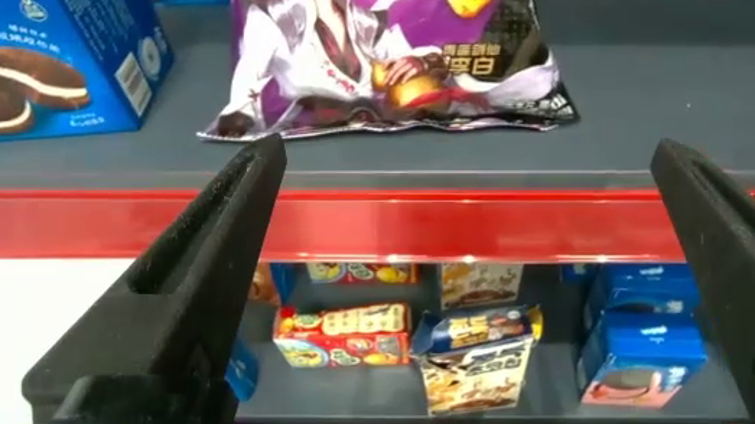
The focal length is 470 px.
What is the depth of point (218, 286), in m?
0.087
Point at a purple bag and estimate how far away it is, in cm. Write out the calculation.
Pixel: (365, 58)
Edge pixels: (236, 27), (537, 27)
Apparent span = 537 - 236 = 301 px
Physical span ≈ 14.1 cm
Distance = focal length * physical span / apparent span = 470 * 14.1 / 301 = 22.0 cm
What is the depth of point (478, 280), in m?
0.565
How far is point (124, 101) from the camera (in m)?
0.247
